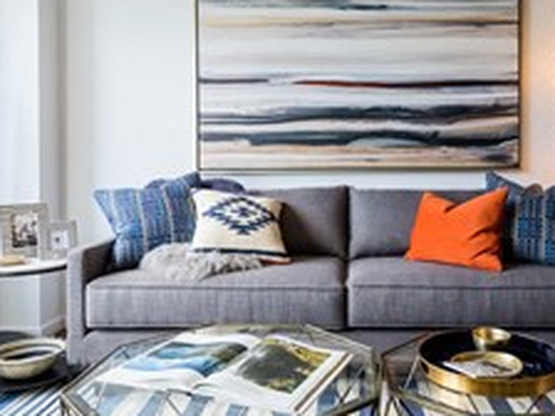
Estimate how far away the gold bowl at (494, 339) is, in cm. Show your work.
Edges: (471, 336), (512, 336)
Real size: about 11.9 cm
Size in pixels = 512 - 471 = 41 px
Focal length: about 550 px
Depth = focal length * real size / size in pixels = 550 * 11.9 / 41 = 159.6 cm
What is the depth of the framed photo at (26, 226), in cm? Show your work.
Edges: (26, 203), (26, 257)
Real size: about 25.5 cm
Size in pixels = 257 - 203 = 54 px
Depth = focal length * real size / size in pixels = 550 * 25.5 / 54 = 259.7 cm
